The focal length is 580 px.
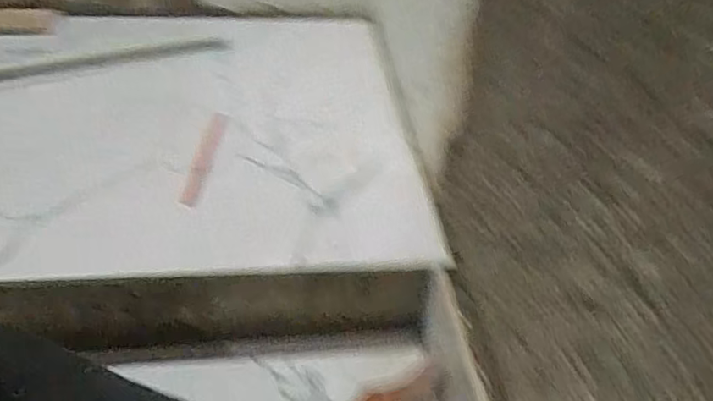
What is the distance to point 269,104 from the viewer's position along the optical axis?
0.762 meters

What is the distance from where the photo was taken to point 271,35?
92.0cm

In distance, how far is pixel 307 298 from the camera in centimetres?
58.6

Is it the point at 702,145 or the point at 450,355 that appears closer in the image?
the point at 702,145

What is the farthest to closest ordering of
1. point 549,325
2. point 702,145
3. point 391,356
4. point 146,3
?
point 146,3 > point 391,356 > point 549,325 > point 702,145

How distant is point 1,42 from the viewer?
86.5 centimetres

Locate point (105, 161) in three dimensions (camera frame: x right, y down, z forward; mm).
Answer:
(-281, -44, 654)

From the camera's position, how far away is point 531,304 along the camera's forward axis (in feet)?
1.329

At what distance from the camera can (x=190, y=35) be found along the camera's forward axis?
90.7 cm

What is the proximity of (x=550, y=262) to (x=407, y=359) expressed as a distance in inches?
9.48

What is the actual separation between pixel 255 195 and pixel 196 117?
6.99 inches

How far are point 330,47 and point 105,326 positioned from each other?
20.54 inches

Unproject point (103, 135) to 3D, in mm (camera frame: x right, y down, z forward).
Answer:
(-301, -77, 696)

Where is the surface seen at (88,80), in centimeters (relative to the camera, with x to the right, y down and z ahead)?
(-36.2, -16.2, 79.1)

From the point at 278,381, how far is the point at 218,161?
255 mm

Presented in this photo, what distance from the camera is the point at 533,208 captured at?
0.400 meters

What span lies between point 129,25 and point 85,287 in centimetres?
56.5

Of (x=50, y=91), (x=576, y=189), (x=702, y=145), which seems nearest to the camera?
(x=702, y=145)

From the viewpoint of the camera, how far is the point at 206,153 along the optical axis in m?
0.680

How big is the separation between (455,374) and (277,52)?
1.830ft

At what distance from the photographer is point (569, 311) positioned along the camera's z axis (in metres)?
0.354

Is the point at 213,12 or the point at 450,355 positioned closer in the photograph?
the point at 450,355

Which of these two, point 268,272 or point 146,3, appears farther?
point 146,3
